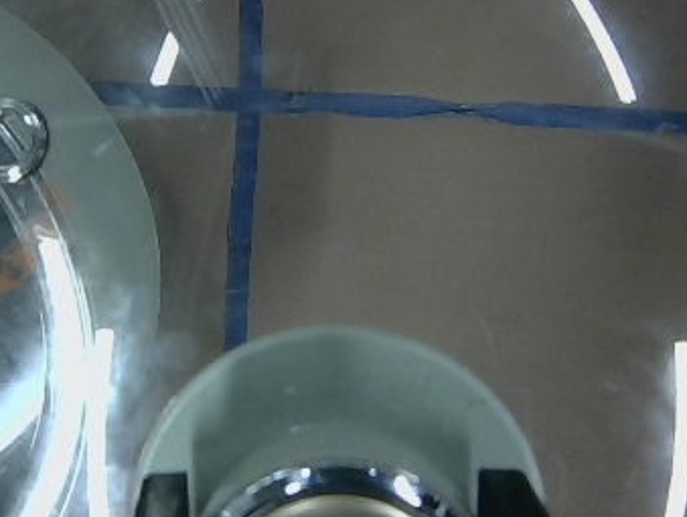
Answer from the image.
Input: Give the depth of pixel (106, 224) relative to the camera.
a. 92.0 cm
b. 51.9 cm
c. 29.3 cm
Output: c. 29.3 cm
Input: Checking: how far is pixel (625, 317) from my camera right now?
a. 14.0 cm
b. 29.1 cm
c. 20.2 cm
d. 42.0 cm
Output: d. 42.0 cm
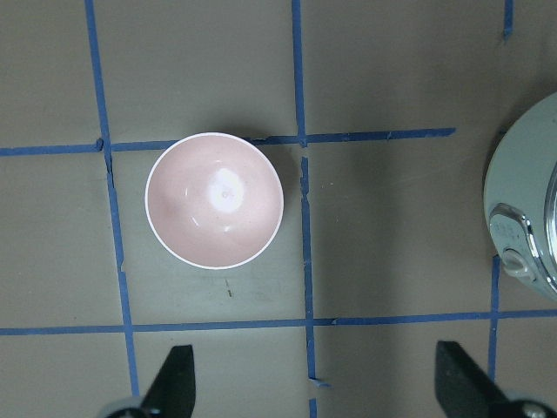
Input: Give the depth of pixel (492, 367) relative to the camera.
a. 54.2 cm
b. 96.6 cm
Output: a. 54.2 cm
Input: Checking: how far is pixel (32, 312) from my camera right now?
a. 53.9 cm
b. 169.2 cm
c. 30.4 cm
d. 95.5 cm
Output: a. 53.9 cm
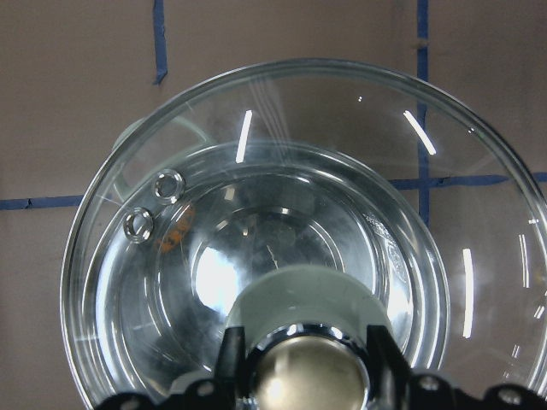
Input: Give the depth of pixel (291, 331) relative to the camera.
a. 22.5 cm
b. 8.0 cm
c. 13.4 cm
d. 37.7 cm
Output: c. 13.4 cm
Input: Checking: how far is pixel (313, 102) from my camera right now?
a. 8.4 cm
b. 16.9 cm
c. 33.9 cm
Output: c. 33.9 cm
